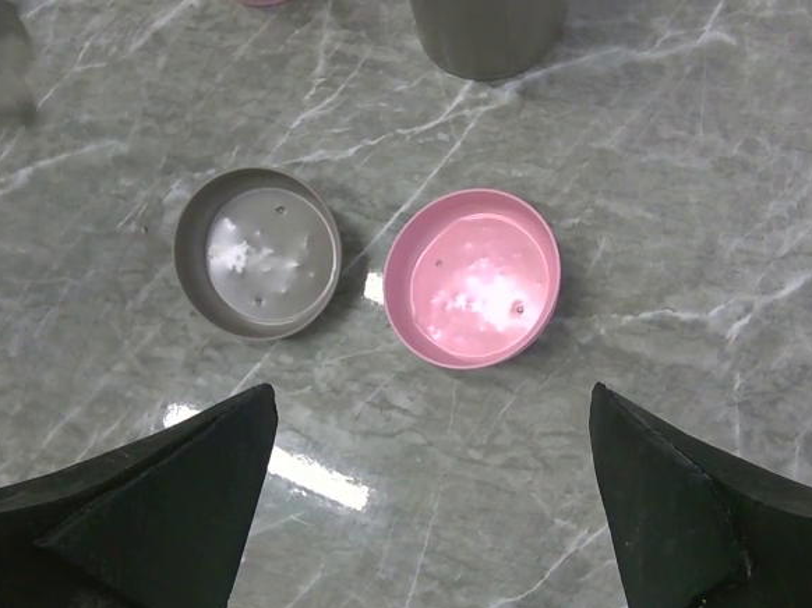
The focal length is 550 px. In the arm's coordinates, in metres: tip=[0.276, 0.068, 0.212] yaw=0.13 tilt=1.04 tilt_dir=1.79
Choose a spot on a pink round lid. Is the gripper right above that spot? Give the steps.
Pink round lid: pixel (473, 265)
Going straight down, the gripper lands at: (495, 411)
Gap right in the picture ≈ -0.011 m
Gap up in the picture ≈ 0.093 m
Picture right, in the arm's axes = (cos(yaw), sin(yaw)) = (cos(0.13), sin(0.13)) = (0.992, 0.130)
Picture up, in the arm's axes = (-sin(yaw), cos(yaw)) = (-0.130, 0.992)
Move = gap right · picture right + gap up · picture up = -0.011 · (0.992, 0.130) + 0.093 · (-0.130, 0.992) = (-0.023, 0.091) m
New position = tip + move = (0.276, 0.068) + (-0.023, 0.091) = (0.253, 0.159) m
Length of the move = √((-0.023)² + 0.091²) = 0.094 m
Lined up (within 0.02 m)? 0.094 ≥ 0.02, so no
